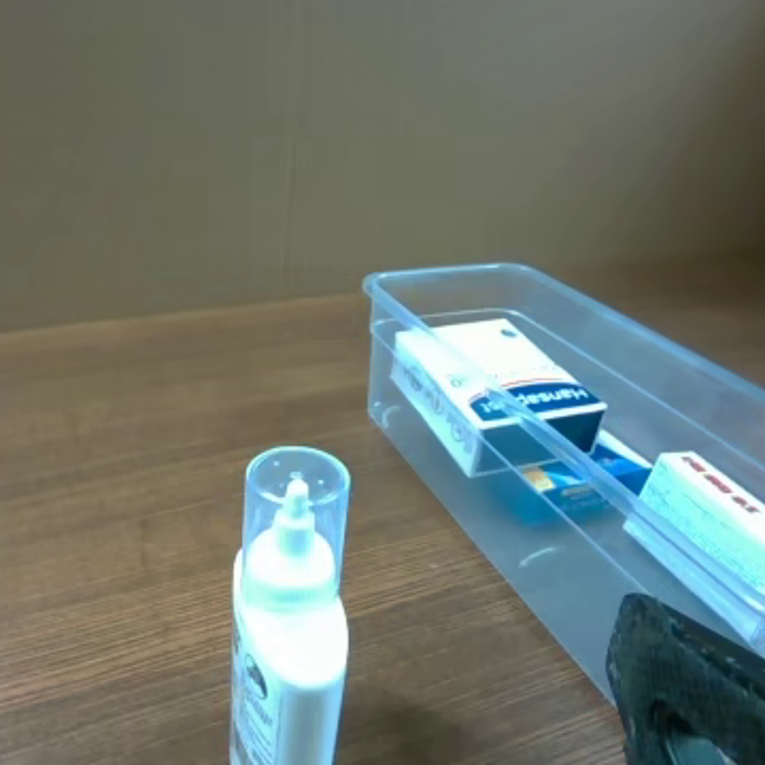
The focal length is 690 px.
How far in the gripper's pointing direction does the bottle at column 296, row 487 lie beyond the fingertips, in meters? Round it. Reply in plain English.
Around 0.09 m to go.
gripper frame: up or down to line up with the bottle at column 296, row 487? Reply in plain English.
It's down in the gripper's frame.
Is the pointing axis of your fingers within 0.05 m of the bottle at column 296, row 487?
Yes.
